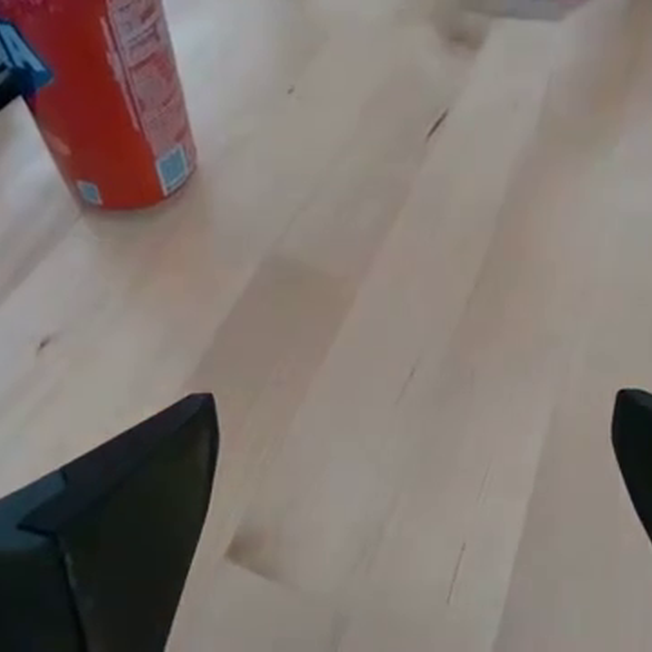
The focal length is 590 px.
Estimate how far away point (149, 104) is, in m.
0.240
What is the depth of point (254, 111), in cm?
33.0
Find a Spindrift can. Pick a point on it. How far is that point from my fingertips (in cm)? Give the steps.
Where the fingertips would meet: pixel (410, 425), depth ≈ 10.9 cm
Spindrift can: pixel (87, 51), depth ≈ 21.0 cm
Forward = object depth - fingertip depth = 21.0 - 10.9 = 10.1 cm
Right of the fingertips ≈ -10.7 cm
Down from the fingertips ≈ -11.8 cm
Straight-line distance = sqrt(forward^2 + right^2 + down^2) = sqrt(10.1^2 + (-10.7)^2 + (-11.8)^2) = 18.9 cm
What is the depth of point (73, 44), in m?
0.207
